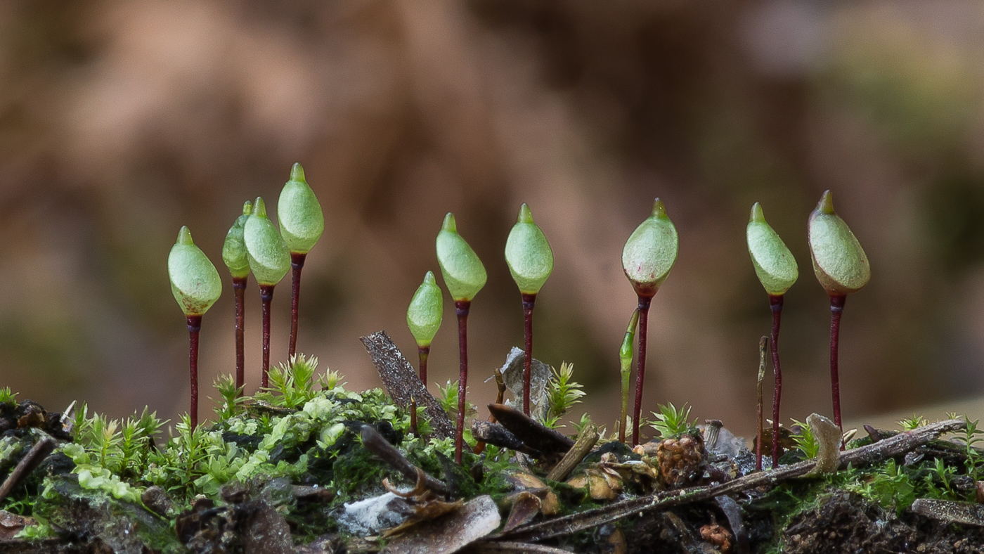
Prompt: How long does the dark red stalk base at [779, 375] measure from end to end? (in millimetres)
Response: 10 mm

